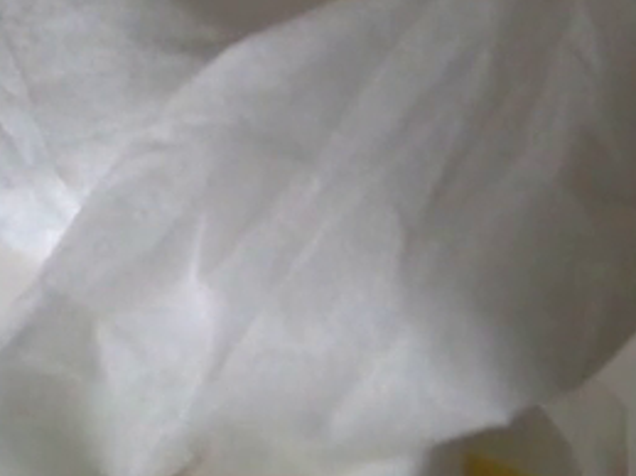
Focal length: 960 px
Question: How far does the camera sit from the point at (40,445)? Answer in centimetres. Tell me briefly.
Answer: Maybe 6.8 centimeters.

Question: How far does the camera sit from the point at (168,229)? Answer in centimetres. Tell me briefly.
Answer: Maybe 6.6 centimeters.

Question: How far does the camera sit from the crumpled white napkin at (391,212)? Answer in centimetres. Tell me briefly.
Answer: Maybe 6.2 centimeters.

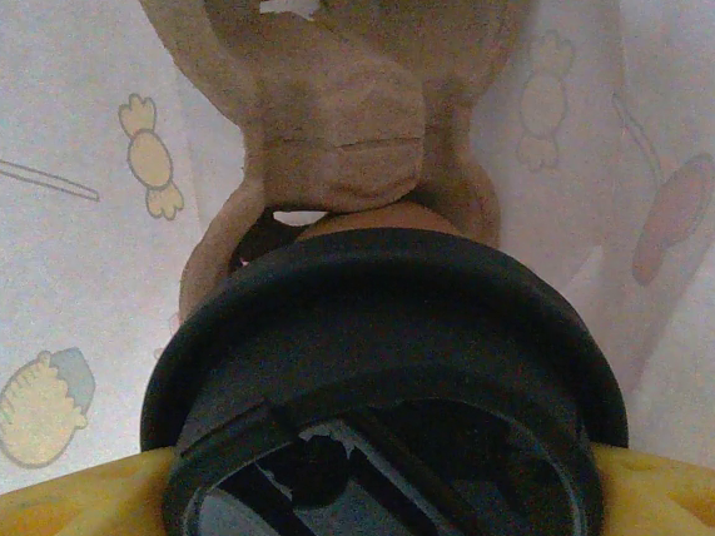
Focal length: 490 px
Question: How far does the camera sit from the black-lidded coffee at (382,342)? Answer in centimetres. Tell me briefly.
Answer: Maybe 6.7 centimeters.

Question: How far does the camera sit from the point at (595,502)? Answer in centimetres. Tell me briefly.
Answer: Maybe 7.2 centimeters.

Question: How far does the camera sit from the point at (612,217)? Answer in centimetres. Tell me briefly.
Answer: Maybe 17.6 centimeters.

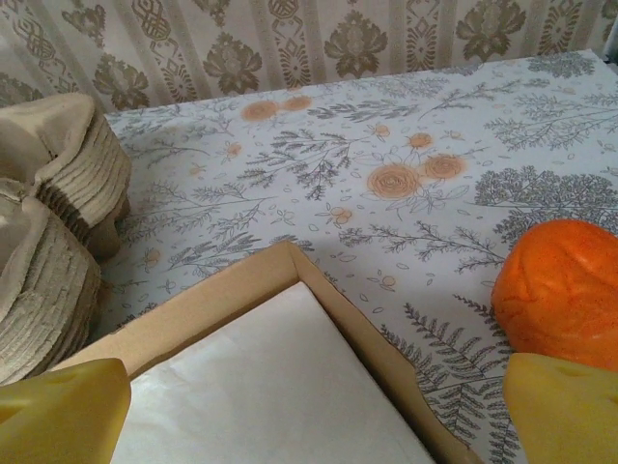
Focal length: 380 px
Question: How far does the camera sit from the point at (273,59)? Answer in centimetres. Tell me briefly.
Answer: Maybe 42.9 centimeters.

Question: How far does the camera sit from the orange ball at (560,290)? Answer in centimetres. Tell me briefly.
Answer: Maybe 16.1 centimeters.

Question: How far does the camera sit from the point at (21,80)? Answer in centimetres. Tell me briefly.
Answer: Maybe 45.5 centimeters.

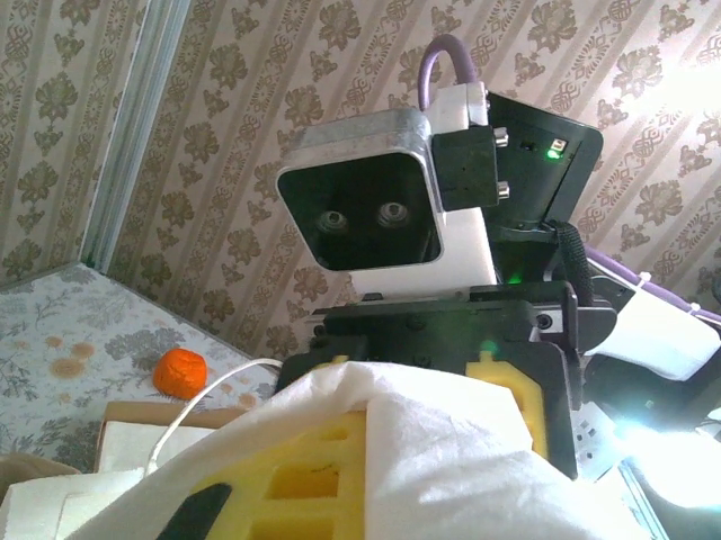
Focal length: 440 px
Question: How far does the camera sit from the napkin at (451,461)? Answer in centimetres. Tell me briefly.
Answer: Maybe 6.6 centimeters.

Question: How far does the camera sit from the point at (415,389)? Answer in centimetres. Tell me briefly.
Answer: Maybe 8.3 centimeters.

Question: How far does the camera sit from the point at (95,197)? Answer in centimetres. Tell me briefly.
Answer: Maybe 79.1 centimeters.

